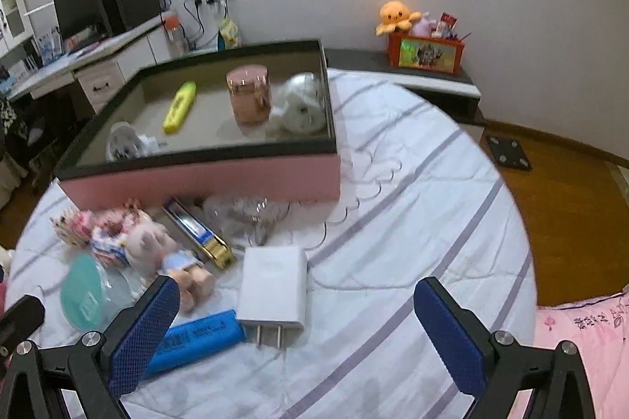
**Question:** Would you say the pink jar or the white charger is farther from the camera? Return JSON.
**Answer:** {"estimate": "pink jar"}

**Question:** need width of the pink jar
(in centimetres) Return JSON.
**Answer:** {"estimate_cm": 4.2}

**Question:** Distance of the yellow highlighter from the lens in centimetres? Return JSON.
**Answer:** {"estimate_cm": 33.2}

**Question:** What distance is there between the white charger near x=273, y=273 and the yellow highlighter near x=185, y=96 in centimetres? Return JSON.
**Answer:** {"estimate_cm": 27.8}

